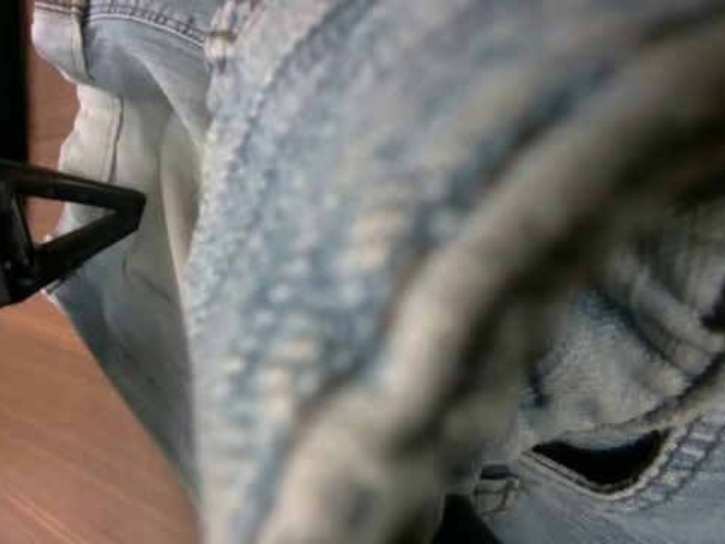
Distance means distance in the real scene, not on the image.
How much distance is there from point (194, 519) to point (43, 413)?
0.163 m

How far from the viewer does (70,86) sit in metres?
0.318

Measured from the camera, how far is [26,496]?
0.380 m

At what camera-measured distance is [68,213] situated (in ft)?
1.026

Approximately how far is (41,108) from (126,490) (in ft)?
0.864

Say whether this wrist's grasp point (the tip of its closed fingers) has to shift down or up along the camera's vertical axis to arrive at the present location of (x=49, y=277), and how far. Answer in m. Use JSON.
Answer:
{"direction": "up", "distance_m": 0.032}

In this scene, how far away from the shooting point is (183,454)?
283mm

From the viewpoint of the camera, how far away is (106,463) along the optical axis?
321 mm

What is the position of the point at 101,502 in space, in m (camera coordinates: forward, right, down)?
(0.327, -0.174, 0.154)

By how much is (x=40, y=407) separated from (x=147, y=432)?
0.410 feet

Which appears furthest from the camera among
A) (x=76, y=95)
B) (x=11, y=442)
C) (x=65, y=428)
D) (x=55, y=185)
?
(x=11, y=442)

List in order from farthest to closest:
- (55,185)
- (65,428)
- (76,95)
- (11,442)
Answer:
(11,442), (65,428), (76,95), (55,185)

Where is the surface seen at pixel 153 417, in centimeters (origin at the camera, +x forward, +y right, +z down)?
(29.4, -12.5, 8.7)

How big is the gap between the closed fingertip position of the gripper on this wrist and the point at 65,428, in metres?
0.335

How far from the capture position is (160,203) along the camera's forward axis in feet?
0.904

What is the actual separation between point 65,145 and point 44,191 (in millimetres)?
103

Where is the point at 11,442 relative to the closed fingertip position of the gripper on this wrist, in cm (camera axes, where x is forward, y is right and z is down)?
(29.1, -27.8, 9.9)

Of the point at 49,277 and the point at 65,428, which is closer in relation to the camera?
the point at 49,277

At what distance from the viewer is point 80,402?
333 millimetres

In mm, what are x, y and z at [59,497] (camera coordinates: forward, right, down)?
(354, -219, 163)

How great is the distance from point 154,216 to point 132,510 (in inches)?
7.35

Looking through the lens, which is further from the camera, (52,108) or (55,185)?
(52,108)

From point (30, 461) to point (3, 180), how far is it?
0.262 meters

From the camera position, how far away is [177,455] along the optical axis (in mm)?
284

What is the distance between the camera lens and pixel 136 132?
27.8 centimetres
